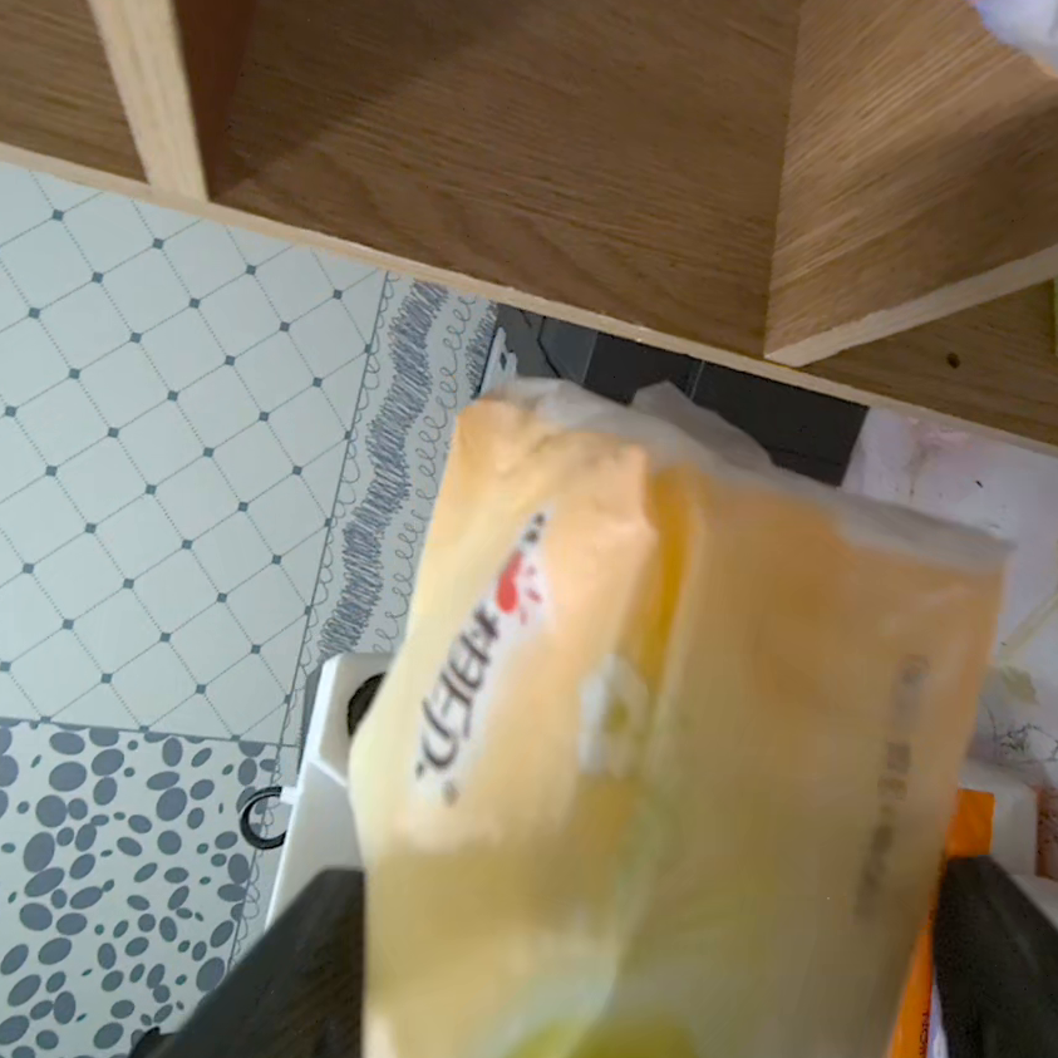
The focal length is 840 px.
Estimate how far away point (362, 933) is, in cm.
9.2
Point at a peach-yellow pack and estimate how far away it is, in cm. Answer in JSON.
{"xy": [660, 743], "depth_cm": 7.5}
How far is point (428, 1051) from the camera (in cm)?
8.0
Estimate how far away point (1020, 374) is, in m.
0.275
